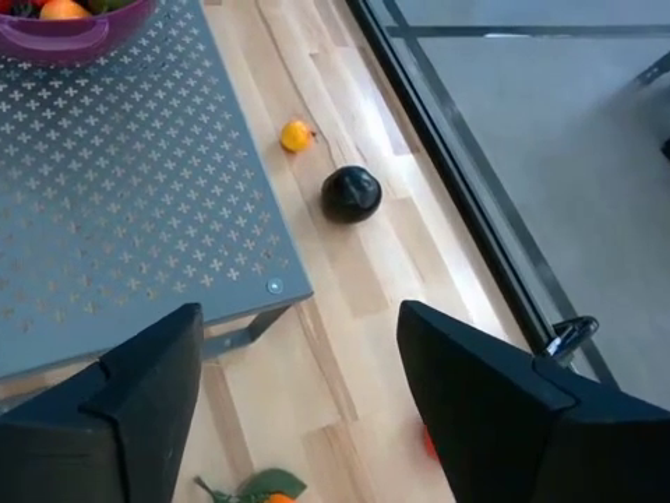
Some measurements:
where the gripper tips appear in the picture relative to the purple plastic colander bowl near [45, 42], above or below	Below
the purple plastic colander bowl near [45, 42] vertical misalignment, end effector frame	7.2 centimetres up
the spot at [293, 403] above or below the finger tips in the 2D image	Below
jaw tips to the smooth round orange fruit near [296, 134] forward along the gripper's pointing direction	39.0 centimetres
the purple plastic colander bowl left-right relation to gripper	Left
